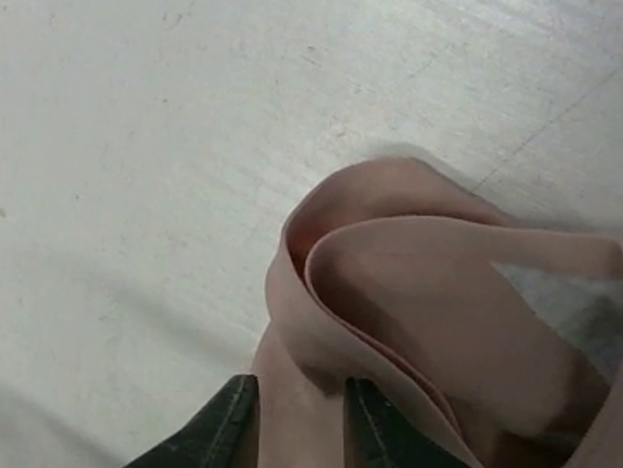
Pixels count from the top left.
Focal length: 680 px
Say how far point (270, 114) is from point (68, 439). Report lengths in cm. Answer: Around 13.4 centimeters.
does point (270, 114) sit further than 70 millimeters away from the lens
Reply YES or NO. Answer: YES
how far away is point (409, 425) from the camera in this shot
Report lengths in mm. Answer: 107 millimeters from the camera.
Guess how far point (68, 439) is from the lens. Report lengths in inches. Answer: It's about 8.6 inches away.
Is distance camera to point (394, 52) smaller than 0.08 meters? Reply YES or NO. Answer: NO
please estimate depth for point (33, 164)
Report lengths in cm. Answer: 19.4 centimeters, roughly.
